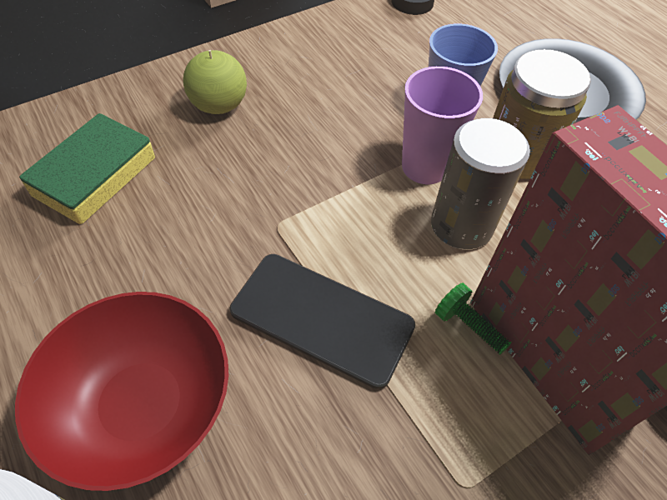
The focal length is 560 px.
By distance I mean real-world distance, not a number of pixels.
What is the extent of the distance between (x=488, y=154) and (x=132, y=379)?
1.181 ft

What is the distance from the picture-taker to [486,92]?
711mm

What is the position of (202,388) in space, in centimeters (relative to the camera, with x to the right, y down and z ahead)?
(-10.9, 11.5, 46.3)

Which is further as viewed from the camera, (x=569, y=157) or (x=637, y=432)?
(x=637, y=432)

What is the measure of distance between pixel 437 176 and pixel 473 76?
0.120 meters

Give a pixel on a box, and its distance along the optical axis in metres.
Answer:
[589,277], 0.372 metres

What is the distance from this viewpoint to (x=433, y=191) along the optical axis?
0.610 metres

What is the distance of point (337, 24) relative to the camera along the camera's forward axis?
2.566 ft

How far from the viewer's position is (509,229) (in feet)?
1.409

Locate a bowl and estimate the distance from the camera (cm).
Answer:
(122, 391), 46.9 cm

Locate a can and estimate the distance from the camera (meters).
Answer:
(478, 182), 0.482 meters

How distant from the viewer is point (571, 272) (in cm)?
38.6

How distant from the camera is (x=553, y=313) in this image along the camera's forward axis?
1.385 feet

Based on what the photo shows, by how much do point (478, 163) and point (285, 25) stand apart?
1.421 feet

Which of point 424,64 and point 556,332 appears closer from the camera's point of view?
point 556,332

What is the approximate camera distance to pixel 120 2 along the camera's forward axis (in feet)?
6.113

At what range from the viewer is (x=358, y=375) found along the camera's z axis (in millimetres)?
478

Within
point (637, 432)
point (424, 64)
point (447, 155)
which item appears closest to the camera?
point (637, 432)

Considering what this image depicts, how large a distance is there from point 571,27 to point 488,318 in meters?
0.517

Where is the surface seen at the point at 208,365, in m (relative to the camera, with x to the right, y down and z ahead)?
(-0.104, 0.096, 0.465)

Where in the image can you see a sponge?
(88, 167)
